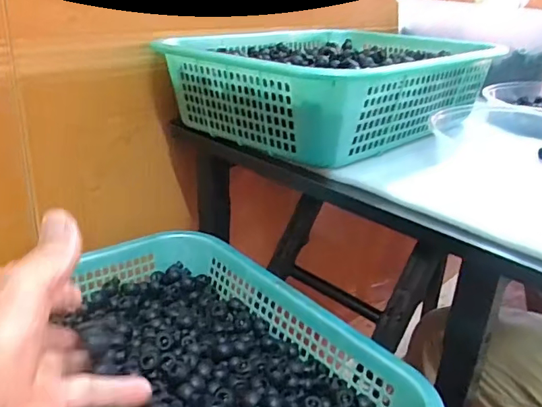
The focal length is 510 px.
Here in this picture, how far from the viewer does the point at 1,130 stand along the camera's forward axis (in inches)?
20.22

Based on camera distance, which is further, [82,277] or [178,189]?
[178,189]

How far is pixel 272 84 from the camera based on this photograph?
478 mm

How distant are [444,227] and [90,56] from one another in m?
0.400

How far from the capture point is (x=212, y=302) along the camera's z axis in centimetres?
57.4

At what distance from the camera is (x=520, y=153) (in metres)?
0.588

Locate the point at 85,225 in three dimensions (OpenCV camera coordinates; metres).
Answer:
(-0.226, 0.027, 0.625)

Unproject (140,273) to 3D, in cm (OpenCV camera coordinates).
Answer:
(-15.2, 8.2, 59.8)

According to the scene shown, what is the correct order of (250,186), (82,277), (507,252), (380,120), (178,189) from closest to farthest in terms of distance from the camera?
(507,252), (380,120), (82,277), (178,189), (250,186)

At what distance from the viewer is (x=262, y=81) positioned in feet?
1.599

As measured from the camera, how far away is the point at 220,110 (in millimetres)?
548

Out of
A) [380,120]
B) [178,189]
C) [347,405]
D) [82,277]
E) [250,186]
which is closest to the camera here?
[347,405]

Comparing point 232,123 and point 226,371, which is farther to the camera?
point 232,123

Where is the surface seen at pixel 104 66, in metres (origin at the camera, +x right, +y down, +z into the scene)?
(-0.183, -0.151, 0.566)

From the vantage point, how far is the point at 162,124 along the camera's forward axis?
647 mm

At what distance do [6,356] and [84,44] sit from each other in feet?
1.401

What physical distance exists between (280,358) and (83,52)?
37.3 cm

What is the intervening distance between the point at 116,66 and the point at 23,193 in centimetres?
17.1

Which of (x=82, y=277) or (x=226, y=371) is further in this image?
(x=82, y=277)

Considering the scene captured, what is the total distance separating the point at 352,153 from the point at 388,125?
5.3cm

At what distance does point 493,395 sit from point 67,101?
61.3 centimetres

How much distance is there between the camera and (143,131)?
63.6 centimetres

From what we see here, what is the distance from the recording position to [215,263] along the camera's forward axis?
60.2 centimetres
